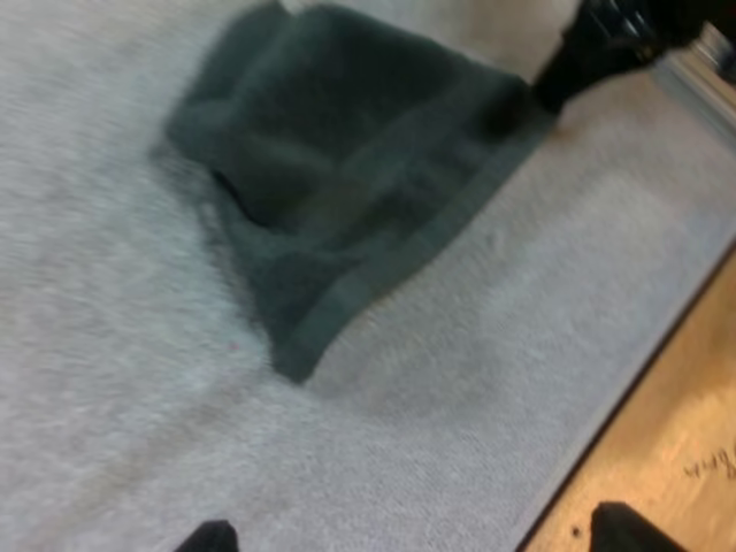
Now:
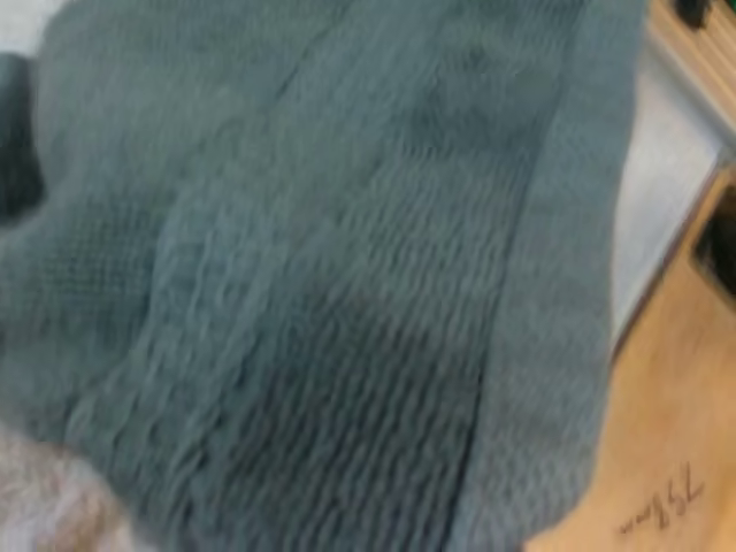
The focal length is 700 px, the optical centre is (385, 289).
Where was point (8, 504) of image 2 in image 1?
[208, 299]
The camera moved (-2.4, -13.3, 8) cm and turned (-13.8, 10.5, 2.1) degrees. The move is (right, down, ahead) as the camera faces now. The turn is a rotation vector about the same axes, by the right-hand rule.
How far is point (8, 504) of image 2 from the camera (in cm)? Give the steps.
In image 1: (208, 299)
Lens distortion: small
With the camera's turn undone = (208, 299) rotated by (13.8, -10.5, -2.1) degrees = (53, 132)
Parallax in y = 132 - 504 = -372 px
Pixels from centre = 132 - 289 = -157 px
Depth = (focal length · move down - pixels from centre · move ahead) / parallax = (700 · (-13.3) - (-157) · 8) / (-372) = (-9310 - (-1256)) / (-372) = -8054 / (-372) = 21.7 cm
